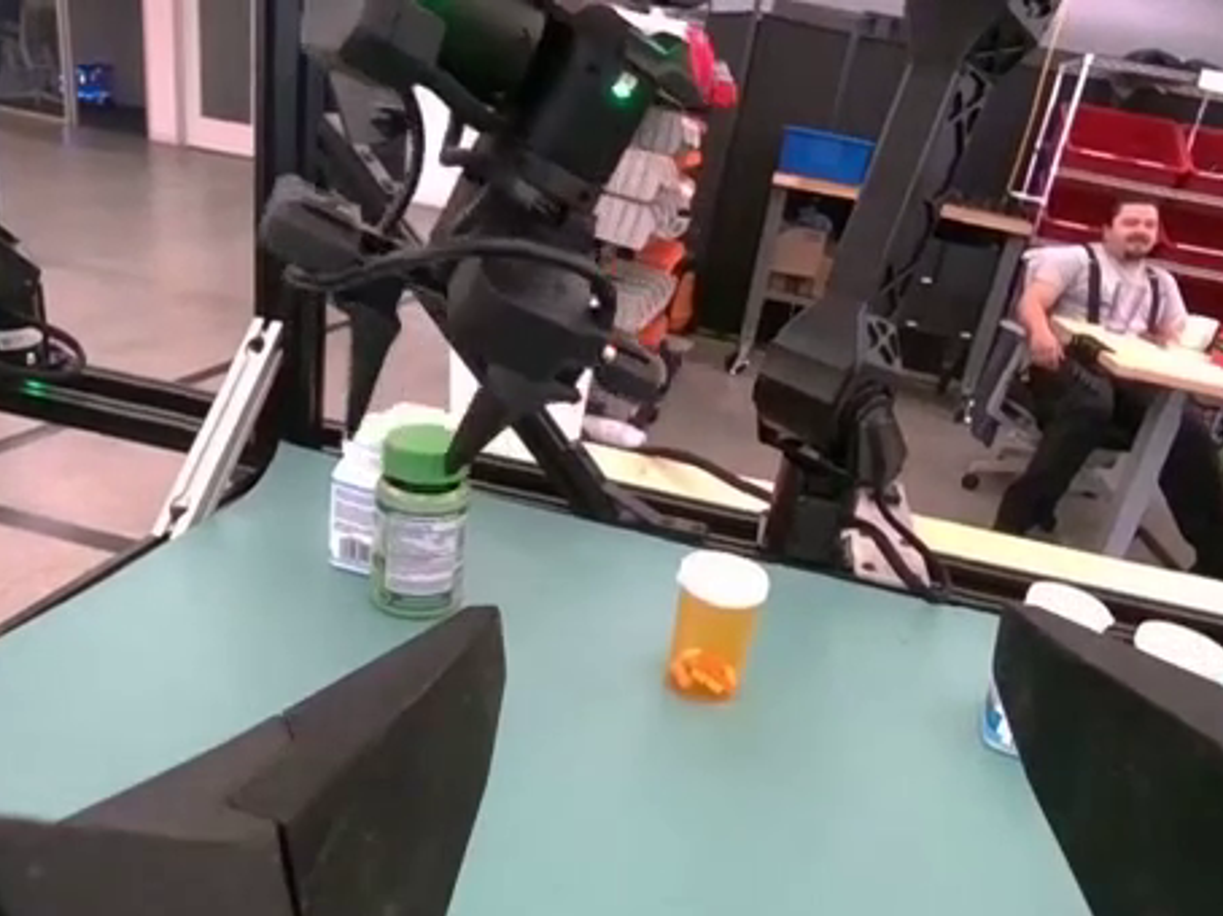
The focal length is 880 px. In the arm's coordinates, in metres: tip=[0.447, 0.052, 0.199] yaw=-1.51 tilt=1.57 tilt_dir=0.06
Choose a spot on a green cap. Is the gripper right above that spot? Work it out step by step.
Green cap: at (418, 443)
Where the gripper would land: below the picture
Error right in the picture ≈ -0.122 m
Error up in the picture ≈ 0.324 m
Picture right, in the arm's axes = (cos(yaw), sin(yaw)) = (cos(-1.51), sin(-1.51)) = (0.061, -0.998)
Picture up, in the arm's axes = (-sin(yaw), cos(yaw)) = (0.998, 0.061)
Move = error right × picture right + error up × picture up = -0.122 × (0.061, -0.998) + 0.324 × (0.998, 0.061) = (0.316, 0.142) m
New position = tip + move = (0.447, 0.052) + (0.316, 0.142) = (0.763, 0.194) m
Distance to move = √(0.316² + 0.142²) = 0.346 m
Lined up (within 0.02 m)? 0.346 ≥ 0.02, so no
